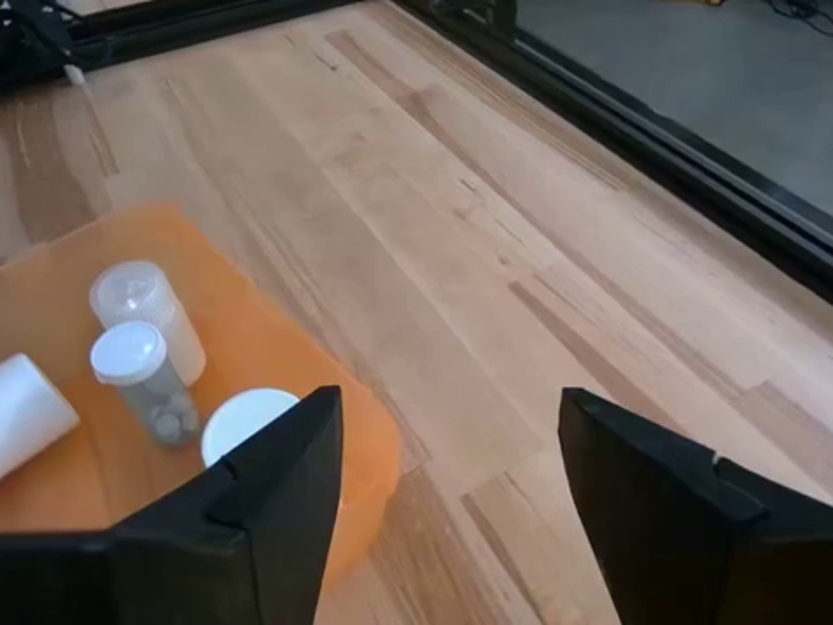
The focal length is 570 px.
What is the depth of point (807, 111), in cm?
214.7
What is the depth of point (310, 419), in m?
0.091
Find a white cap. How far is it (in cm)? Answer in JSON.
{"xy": [252, 407], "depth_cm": 18.5}
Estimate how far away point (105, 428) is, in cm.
26.4
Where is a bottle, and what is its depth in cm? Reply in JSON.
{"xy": [133, 294], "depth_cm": 23.5}
